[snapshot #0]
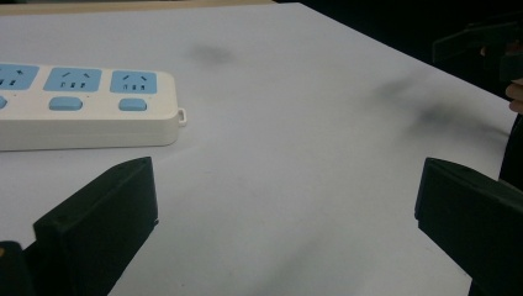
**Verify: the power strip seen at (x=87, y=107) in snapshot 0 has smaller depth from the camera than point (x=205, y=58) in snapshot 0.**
Yes.

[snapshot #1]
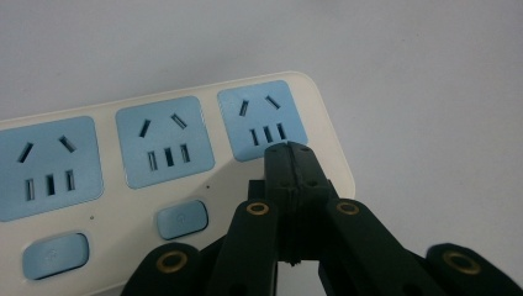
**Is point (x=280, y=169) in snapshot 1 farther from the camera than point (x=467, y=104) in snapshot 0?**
No.

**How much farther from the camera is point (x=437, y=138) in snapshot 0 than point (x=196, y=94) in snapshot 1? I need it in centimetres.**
21.1 centimeters.

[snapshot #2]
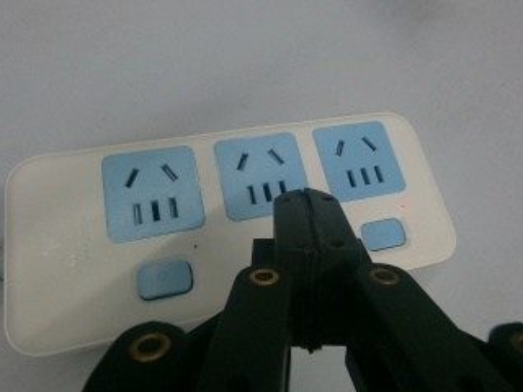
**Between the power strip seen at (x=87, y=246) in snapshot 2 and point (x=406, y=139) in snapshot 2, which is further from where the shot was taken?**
Point (x=406, y=139) in snapshot 2.

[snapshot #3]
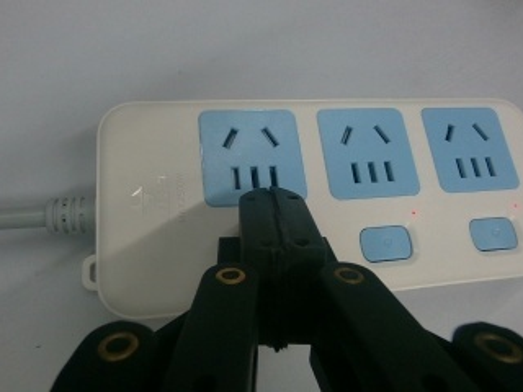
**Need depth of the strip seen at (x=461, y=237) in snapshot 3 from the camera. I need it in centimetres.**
12.8 centimeters.

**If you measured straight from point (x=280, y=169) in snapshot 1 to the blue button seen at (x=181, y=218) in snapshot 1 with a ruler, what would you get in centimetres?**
4.4 centimeters.

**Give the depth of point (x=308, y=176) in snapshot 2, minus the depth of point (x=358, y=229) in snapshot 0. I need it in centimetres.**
-6.2 centimeters.

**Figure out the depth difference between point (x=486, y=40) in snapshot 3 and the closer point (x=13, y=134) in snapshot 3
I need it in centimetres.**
6.7 centimeters.

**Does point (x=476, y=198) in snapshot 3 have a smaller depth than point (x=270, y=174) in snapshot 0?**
Yes.

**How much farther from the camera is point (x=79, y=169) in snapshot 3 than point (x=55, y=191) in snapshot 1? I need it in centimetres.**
4.2 centimeters.

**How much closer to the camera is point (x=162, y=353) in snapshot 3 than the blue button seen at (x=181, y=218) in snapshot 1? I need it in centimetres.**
4.2 centimeters.

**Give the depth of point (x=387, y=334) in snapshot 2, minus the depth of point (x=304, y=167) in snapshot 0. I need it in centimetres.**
-18.3 centimeters.

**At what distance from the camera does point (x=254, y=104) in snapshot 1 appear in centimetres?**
12.1 centimeters.

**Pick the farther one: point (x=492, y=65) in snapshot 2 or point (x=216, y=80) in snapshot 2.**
Point (x=492, y=65) in snapshot 2.

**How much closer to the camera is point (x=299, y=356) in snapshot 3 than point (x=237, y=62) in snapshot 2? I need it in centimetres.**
6.0 centimeters.

